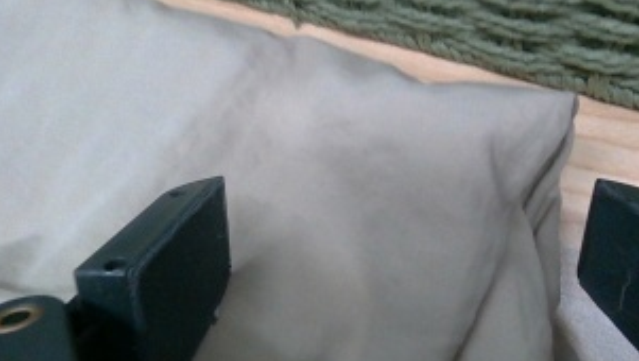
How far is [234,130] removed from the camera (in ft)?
0.43

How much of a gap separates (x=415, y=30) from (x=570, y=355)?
4.17 inches

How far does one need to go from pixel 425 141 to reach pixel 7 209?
118 millimetres

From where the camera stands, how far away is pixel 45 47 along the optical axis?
162 millimetres

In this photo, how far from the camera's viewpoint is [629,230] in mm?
75

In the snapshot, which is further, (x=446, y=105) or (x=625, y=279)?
(x=446, y=105)

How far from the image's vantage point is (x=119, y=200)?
0.11 m

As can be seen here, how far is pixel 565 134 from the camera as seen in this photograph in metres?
0.09

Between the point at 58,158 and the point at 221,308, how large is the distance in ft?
0.27

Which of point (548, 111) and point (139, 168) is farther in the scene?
point (139, 168)

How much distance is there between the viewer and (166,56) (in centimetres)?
14.8

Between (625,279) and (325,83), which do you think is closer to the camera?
(625,279)

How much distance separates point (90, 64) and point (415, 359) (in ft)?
0.44

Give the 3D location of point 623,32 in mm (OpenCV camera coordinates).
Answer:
(79, -38, 113)

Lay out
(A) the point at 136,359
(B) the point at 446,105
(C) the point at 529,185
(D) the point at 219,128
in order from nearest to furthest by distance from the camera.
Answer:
(A) the point at 136,359, (C) the point at 529,185, (B) the point at 446,105, (D) the point at 219,128

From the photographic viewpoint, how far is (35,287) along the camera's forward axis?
10.4 centimetres

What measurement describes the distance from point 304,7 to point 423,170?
91 millimetres

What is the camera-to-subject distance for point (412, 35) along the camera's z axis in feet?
0.50

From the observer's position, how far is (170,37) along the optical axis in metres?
0.15

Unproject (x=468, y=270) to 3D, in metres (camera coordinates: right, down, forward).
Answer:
(0.031, 0.019, 0.094)

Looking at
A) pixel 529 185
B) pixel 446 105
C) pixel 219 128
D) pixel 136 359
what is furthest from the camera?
pixel 219 128

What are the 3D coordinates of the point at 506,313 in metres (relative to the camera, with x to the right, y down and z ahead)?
(0.038, 0.027, 0.090)

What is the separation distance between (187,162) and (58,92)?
0.210 ft
